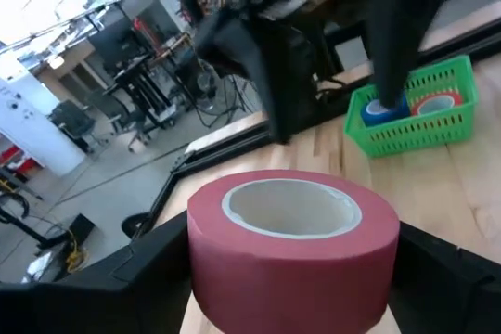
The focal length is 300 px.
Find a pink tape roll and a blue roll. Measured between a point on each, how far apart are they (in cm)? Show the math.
Pink tape roll: pixel (269, 210), depth ≈ 11.1 cm
Blue roll: pixel (377, 115), depth ≈ 41.3 cm
Difference in the image plane ≈ 18.4 cm
Depth difference = 41.3 − 11.1 = 30.2 cm
Distance = √(difference in the image plane² + depth difference²) = √(18.4² + 30.2²) = 35.4 cm
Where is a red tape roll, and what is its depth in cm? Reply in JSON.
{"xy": [441, 101], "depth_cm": 40.2}
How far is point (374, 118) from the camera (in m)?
0.41
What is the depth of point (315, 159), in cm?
51.0
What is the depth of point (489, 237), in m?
0.27
